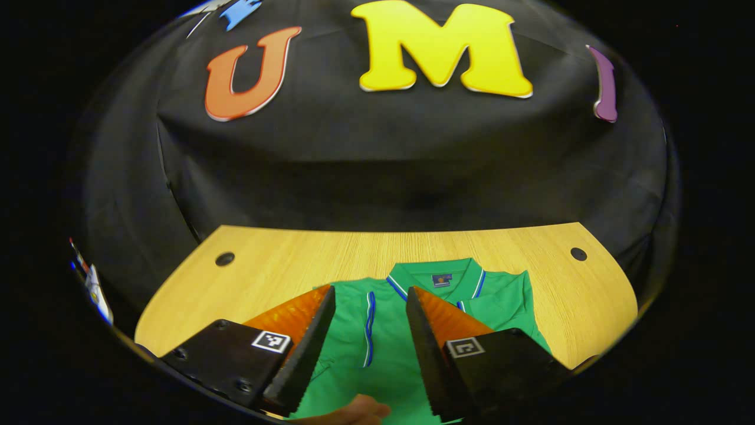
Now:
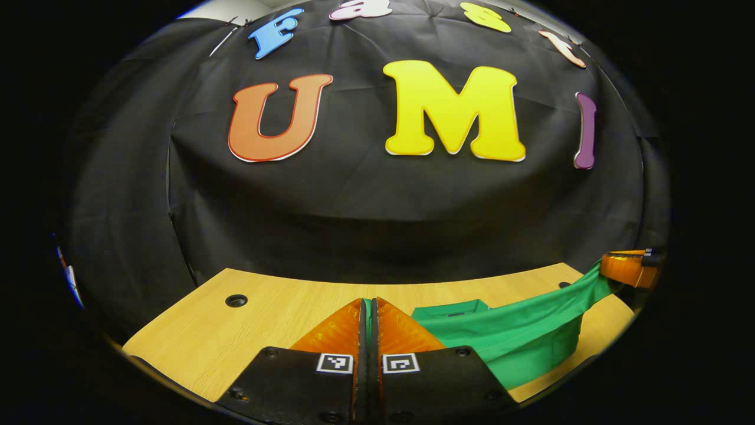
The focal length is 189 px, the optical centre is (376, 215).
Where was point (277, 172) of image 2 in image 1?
[251, 125]
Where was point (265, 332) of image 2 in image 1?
[244, 291]
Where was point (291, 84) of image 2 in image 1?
[260, 42]
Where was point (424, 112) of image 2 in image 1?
[402, 46]
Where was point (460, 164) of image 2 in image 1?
[451, 99]
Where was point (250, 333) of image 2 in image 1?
[232, 293]
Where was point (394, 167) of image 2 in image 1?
[372, 105]
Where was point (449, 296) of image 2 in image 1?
[439, 248]
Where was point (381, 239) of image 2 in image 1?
[364, 182]
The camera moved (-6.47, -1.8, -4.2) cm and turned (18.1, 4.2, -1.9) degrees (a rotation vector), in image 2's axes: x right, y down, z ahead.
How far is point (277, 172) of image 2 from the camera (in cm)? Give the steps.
Same point in image 1: (251, 125)
Lens distortion: too large to triangulate
Depth by eye: about 39.6 cm
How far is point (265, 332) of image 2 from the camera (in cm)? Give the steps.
Same point in image 1: (244, 291)
Lens distortion: too large to triangulate
Depth by eye: about 22.7 cm
